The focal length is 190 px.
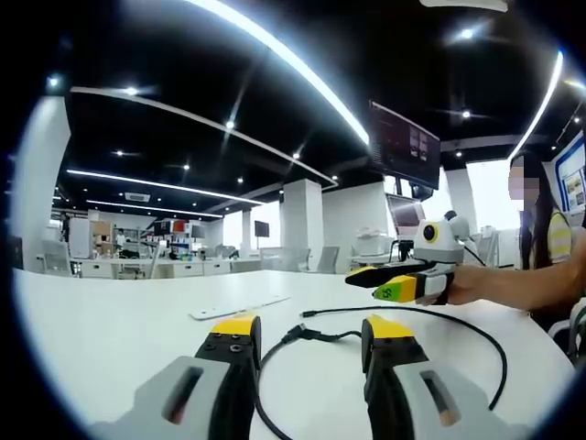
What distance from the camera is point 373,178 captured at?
4.72 metres

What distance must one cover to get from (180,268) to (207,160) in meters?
2.70

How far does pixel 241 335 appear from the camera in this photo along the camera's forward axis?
7.6 cm

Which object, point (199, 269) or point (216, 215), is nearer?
point (199, 269)

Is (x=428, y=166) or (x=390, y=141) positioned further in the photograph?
(x=428, y=166)

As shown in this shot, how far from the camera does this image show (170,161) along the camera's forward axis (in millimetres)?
3263

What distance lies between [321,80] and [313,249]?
3.39 meters

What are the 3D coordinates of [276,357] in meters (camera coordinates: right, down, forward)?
(-0.041, 0.168, 0.204)

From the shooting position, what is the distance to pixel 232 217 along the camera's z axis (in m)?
6.18

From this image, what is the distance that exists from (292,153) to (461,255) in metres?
3.77

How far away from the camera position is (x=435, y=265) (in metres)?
0.23

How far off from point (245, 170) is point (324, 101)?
8.418 ft

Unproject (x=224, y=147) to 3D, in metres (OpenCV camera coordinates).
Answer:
(-1.622, -1.521, 3.237)

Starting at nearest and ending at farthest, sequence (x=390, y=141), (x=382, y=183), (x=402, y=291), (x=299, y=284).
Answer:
(x=402, y=291)
(x=299, y=284)
(x=390, y=141)
(x=382, y=183)

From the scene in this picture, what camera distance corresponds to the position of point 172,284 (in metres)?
0.60

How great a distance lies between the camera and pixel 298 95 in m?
2.21

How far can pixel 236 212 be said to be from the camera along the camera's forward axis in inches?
244.27
